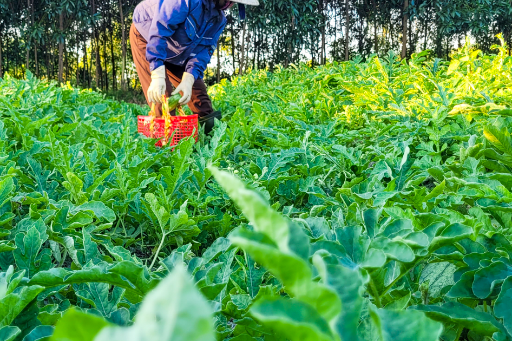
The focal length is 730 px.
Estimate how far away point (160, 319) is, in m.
0.982
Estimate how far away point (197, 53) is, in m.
4.086
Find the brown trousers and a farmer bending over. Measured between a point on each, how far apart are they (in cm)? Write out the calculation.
Brown trousers: pixel (173, 82), depth ≈ 421.4 cm
Farmer bending over: pixel (186, 35), depth ≈ 407.6 cm
Difference across the image ≈ 25.4 cm
Depth difference = 421.4 − 407.6 = 13.8 cm
Straight-line distance = √(difference across the image² + depth difference²) = √(25.4² + 13.8²) = 28.9 cm
